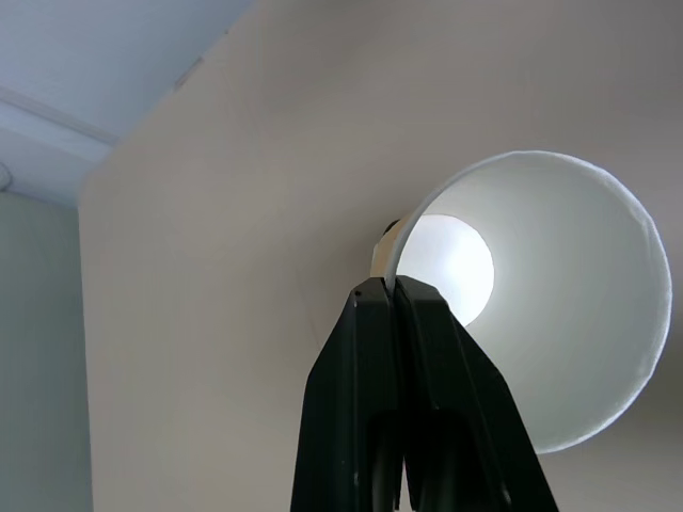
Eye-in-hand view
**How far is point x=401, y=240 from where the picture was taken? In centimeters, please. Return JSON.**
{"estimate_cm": 9.5}

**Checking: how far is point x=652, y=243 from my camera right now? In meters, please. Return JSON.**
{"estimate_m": 0.087}

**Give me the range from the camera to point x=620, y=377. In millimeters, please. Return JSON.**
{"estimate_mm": 92}

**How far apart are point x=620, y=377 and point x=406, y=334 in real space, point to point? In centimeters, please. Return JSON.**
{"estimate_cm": 5.5}

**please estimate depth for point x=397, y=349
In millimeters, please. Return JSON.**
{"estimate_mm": 70}

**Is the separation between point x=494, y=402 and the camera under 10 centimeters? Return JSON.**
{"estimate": true}

